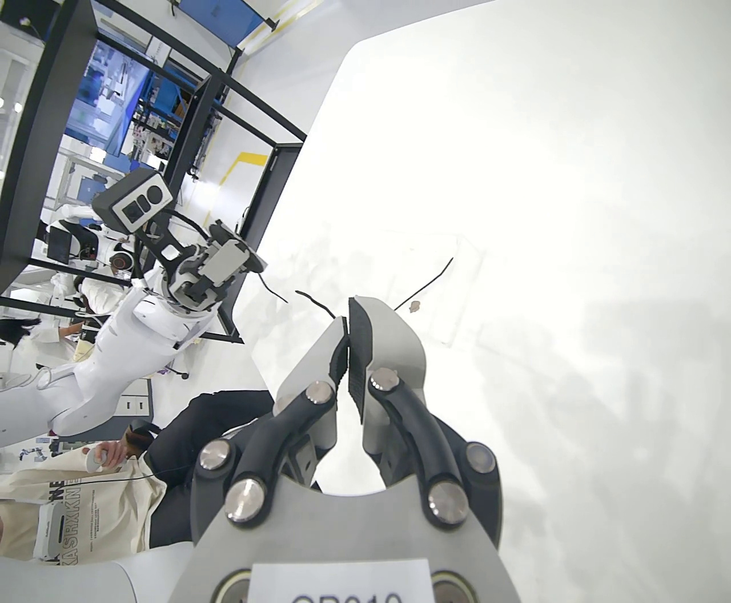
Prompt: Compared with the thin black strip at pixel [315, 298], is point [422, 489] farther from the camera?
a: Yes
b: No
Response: b

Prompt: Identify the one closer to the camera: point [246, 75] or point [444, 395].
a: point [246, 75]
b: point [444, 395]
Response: b

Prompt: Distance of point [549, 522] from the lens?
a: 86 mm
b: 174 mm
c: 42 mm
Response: b

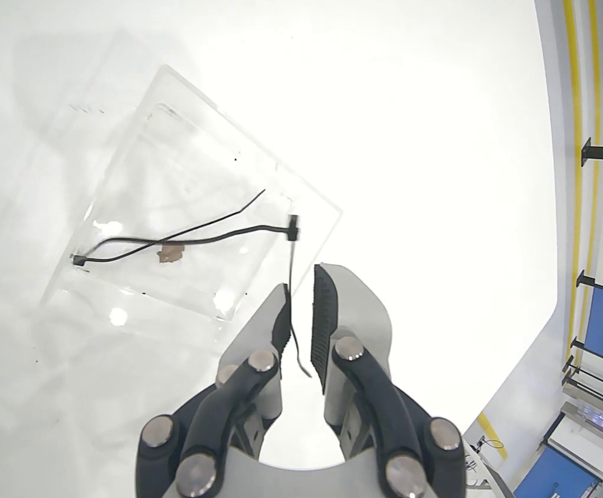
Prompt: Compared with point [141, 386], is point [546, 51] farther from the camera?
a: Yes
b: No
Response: a

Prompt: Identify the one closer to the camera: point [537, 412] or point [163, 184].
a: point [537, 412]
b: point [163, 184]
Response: b

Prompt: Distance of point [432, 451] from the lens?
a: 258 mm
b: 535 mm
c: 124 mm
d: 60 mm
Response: d

